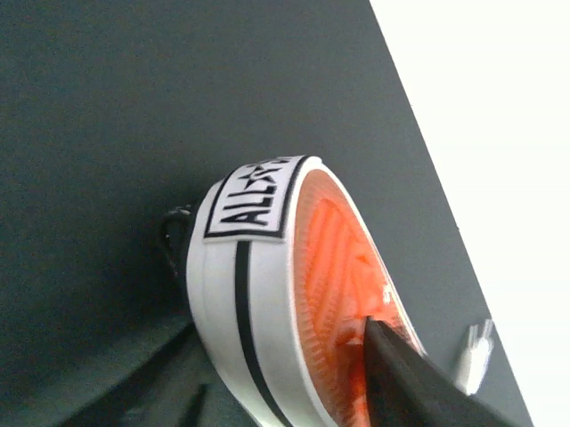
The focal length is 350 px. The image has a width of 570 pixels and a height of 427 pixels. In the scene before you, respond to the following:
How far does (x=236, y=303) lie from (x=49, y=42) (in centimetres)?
7.1

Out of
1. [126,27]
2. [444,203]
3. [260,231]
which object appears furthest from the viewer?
[444,203]

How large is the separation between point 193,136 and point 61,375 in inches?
2.72

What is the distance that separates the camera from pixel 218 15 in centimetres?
10.5

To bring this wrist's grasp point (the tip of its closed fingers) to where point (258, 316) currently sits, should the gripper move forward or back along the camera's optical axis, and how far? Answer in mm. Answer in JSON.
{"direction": "back", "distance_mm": 31}

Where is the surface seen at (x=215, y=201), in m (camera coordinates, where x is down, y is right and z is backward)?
(-0.003, -0.015, -0.077)

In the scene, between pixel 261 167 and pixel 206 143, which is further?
pixel 206 143

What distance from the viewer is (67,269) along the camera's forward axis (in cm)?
8.1

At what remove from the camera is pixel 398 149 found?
178mm

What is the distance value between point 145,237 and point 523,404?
47.6cm

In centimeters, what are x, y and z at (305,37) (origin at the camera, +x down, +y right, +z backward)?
(-6.7, 0.8, -13.0)

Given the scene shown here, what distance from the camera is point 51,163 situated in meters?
0.078

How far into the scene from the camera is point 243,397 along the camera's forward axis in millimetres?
74

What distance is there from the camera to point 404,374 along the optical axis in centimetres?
6.0

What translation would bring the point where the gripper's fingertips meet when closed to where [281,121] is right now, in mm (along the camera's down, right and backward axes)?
(-67, -2, -28)

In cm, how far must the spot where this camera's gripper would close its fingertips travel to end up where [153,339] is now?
3.7

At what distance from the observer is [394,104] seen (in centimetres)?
17.4

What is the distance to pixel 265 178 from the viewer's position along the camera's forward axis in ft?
0.253

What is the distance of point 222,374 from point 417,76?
0.176 m

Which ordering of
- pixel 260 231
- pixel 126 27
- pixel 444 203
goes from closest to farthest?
pixel 260 231
pixel 126 27
pixel 444 203

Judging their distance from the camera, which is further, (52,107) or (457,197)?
(457,197)

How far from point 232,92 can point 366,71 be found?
7.6cm

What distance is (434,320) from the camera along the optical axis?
0.217 m

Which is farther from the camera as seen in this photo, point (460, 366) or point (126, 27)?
point (460, 366)

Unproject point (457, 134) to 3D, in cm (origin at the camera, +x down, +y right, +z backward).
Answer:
(-4.7, 9.9, -19.9)

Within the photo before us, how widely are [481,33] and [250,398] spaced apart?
0.584ft

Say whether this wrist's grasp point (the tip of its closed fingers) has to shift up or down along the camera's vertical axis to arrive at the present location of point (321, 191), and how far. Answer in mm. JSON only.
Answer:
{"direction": "up", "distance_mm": 39}
